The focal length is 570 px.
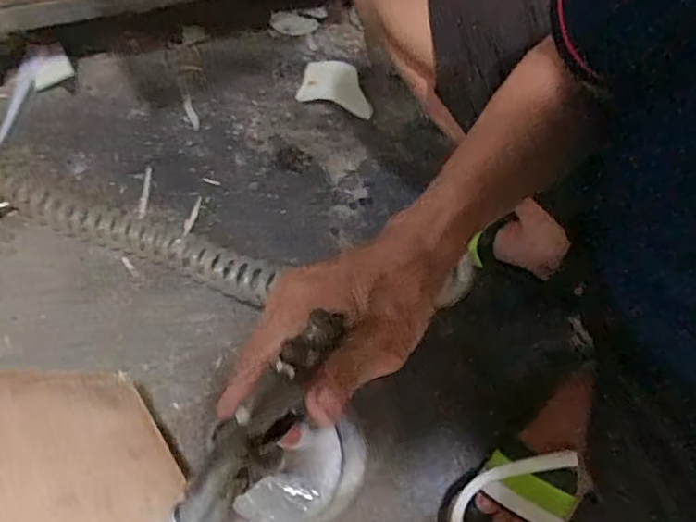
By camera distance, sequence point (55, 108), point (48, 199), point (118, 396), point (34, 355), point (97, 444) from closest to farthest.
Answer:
1. point (97, 444)
2. point (118, 396)
3. point (34, 355)
4. point (48, 199)
5. point (55, 108)

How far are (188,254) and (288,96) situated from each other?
31.9cm

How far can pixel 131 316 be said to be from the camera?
2.583 feet

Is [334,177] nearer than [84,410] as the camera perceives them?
No

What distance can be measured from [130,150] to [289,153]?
9.79 inches

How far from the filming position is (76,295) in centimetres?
80.7

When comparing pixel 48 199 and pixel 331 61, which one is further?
pixel 331 61

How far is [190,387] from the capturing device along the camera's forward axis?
73.9 centimetres

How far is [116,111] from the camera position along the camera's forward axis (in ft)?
3.08

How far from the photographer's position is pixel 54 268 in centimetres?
82.5

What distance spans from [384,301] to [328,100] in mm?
705

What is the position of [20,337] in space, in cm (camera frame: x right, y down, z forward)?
(-44.5, 10.4, 77.7)

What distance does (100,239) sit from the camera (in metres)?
0.83

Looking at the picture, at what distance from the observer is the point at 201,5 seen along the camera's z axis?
880mm

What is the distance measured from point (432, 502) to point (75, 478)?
41.4cm

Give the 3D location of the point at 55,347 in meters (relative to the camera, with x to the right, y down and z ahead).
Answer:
(-0.395, 0.117, 0.769)

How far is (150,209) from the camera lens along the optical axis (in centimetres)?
84.9

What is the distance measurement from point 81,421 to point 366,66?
0.69 metres

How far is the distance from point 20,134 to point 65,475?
0.67m

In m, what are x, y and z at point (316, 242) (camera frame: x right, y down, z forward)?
(-0.046, -0.026, 0.826)

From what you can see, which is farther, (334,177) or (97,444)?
(334,177)

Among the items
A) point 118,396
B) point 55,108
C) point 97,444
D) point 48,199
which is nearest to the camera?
point 97,444

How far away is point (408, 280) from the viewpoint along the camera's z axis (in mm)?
289
